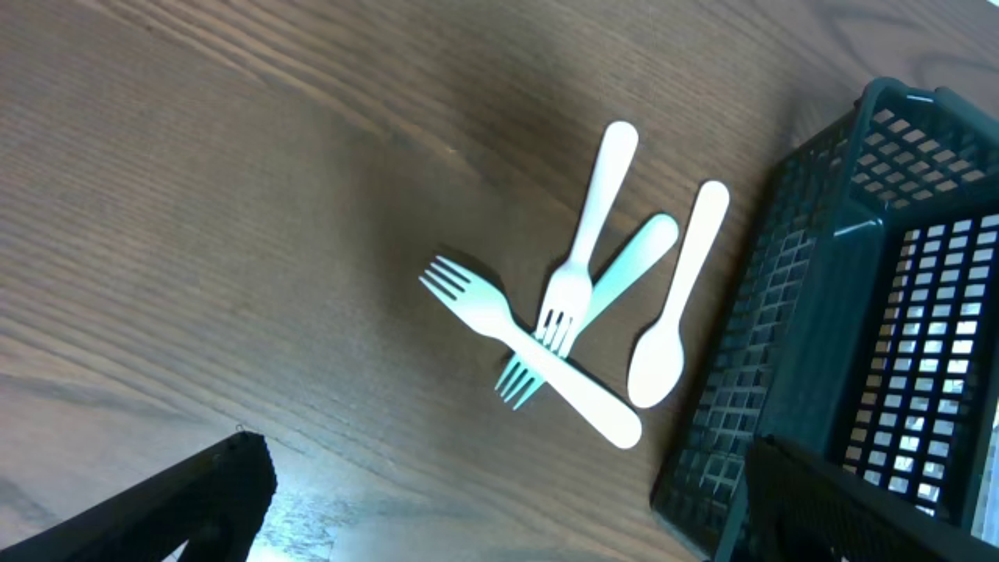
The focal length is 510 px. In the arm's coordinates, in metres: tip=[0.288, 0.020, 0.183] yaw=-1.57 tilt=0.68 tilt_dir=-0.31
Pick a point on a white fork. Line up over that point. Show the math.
White fork: pixel (570, 283)
Where the gripper would land: (414, 403)
Error right in the image ≈ 0.086 m
Error up in the image ≈ 0.070 m
Image right, in the arm's axes = (cos(yaw), sin(yaw)) = (cos(-1.57), sin(-1.57)) = (0.001, -1.000)
Image up, in the arm's axes = (-sin(yaw), cos(yaw)) = (1.000, 0.001)
Move = error right × image right + error up × image up = 0.086 × (0.001, -1.000) + 0.070 × (1.000, 0.001) = (0.070, -0.086) m
Goal = tip + move = (0.288, 0.020) + (0.070, -0.086) = (0.358, -0.066) m
Length of the move = √(0.070² + (-0.086)²) = 0.111 m
Lined up before moving (within 0.02 m)? 0.111 ≥ 0.02, so no
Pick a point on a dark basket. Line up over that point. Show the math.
Dark basket: pixel (848, 366)
Where the gripper would land: (414, 403)
Error right in the image ≈ 0.288 m
Error up in the image ≈ 0.026 m
Image right, in the arm's axes = (cos(yaw), sin(yaw)) = (cos(-1.57), sin(-1.57)) = (0.001, -1.000)
Image up, in the arm's axes = (-sin(yaw), cos(yaw)) = (1.000, 0.001)
Move = error right × image right + error up × image up = 0.288 × (0.001, -1.000) + 0.026 × (1.000, 0.001) = (0.026, -0.288) m
Goal = tip + move = (0.288, 0.020) + (0.026, -0.288) = (0.314, -0.268) m
Length of the move = √(0.026² + (-0.288)²) = 0.289 m
Lined up before moving (within 0.02 m)? 0.289 ≥ 0.02, so no
